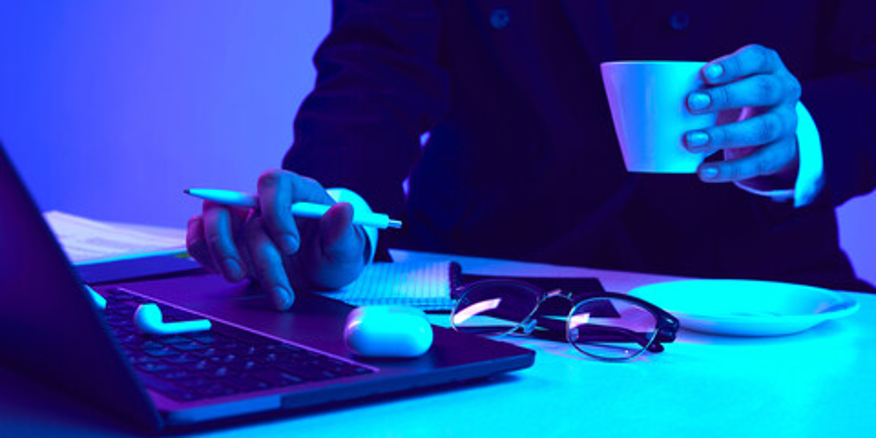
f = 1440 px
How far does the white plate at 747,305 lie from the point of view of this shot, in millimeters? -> 956 mm
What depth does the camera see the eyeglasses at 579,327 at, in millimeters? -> 855 mm
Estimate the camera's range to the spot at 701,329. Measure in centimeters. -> 88.5 cm
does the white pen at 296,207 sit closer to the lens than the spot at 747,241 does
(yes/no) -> yes
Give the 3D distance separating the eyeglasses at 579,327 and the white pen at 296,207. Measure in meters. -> 0.208 m
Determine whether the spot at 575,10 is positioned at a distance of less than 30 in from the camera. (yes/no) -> no
